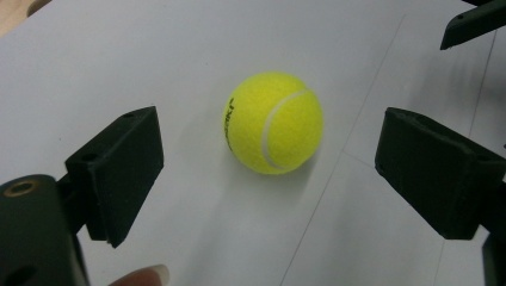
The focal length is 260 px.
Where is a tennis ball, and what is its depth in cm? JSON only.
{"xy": [272, 114], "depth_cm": 14.3}
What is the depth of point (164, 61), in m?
0.226
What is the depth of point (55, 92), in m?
0.204
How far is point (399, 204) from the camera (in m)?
0.196
